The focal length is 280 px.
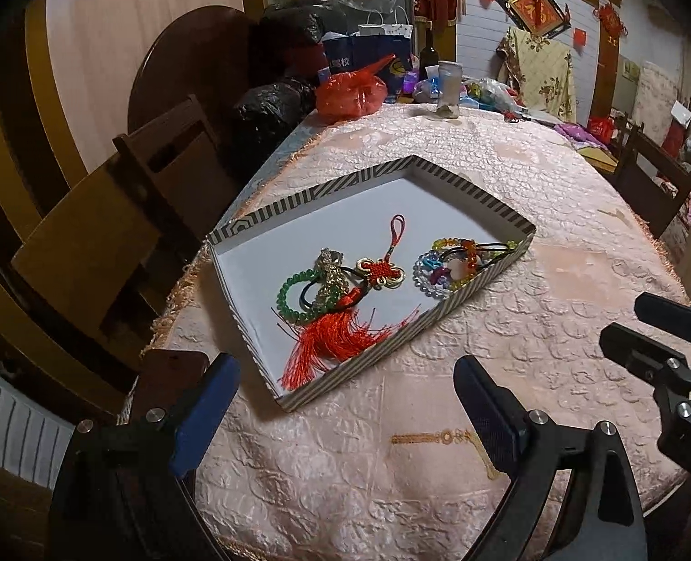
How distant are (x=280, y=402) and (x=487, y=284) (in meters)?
0.232

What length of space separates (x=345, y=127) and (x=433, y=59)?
22.06 inches

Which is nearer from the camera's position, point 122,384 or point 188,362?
point 188,362

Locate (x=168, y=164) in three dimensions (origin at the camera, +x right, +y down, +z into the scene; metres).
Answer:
(-0.491, -0.325, 0.623)

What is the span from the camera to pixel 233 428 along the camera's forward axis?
0.193 m

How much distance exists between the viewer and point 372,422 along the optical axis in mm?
194

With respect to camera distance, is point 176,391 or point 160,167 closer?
point 176,391

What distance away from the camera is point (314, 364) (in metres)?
0.229

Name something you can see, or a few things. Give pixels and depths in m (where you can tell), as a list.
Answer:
- tassel (341, 338): 0.241 m
- red plastic bag (350, 94): 0.643 m
- multicoloured bead bracelet (446, 270)
- green bead bracelet (292, 294)
- shallow striped box (460, 297): 0.241 m
- gold pendant (329, 279): 0.286 m

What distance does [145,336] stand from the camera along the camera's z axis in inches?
25.35

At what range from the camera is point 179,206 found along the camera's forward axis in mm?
637

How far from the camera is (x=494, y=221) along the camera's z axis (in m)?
0.328

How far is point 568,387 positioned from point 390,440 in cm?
17.3

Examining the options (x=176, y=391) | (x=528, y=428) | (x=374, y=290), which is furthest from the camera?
(x=374, y=290)

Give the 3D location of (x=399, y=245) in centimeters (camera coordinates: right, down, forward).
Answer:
(6.2, -4.0, 31.8)

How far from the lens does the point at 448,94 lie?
655mm

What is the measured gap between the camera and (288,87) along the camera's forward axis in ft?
2.915

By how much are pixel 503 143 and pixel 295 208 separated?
0.552 metres
